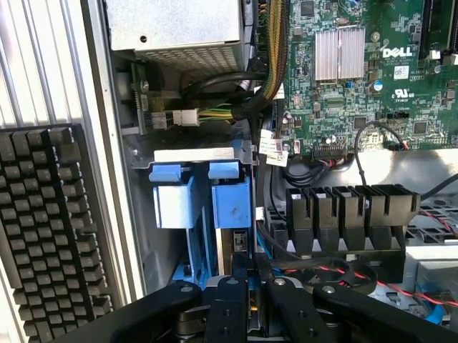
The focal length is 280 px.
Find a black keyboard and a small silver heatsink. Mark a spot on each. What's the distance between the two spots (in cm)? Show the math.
Black keyboard: at (53, 241), depth ~ 32.8 cm
Small silver heatsink: at (339, 48), depth ~ 25.5 cm
Difference in the image plane ~ 36.3 cm
Depth difference = 32.8 - 25.5 = 7.3 cm
Distance = sqrt(difference in the image plane**2 + depth difference**2) = sqrt(36.3**2 + 7.3**2) = 37.0 cm
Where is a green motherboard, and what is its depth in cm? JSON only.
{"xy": [369, 60], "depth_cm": 26.3}
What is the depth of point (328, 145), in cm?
28.6
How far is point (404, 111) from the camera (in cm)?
27.2
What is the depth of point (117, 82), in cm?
14.4
